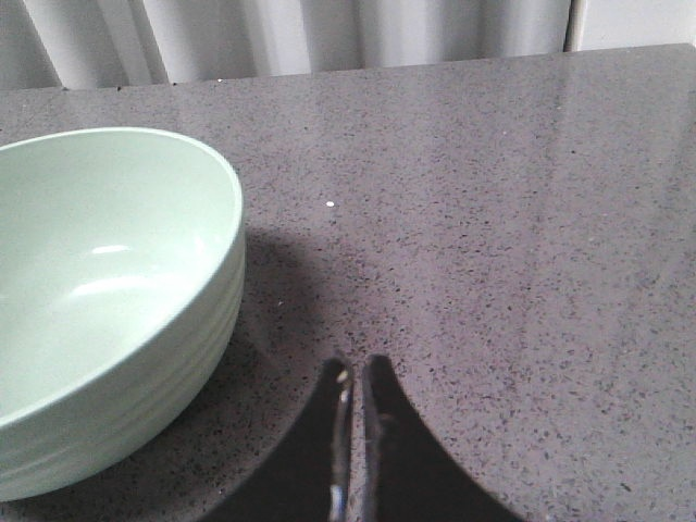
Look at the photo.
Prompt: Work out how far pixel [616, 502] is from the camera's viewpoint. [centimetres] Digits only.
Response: 21

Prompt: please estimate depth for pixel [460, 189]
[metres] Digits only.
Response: 0.38

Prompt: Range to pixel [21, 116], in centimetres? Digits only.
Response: 55

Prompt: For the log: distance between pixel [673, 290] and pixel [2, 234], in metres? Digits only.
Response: 0.37

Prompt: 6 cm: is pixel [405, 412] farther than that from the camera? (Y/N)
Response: Y

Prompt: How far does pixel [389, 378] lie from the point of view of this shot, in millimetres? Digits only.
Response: 100

